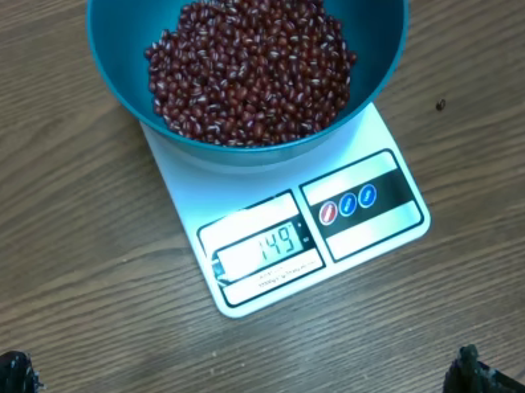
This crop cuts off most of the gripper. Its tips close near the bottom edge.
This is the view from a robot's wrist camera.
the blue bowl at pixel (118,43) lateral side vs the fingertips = left
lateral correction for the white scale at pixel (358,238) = right
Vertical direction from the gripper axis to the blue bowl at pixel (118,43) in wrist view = up
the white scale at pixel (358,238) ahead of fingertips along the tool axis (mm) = 178
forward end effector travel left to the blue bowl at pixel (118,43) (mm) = 198
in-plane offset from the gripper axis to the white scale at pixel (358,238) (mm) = right: 73 and down: 59
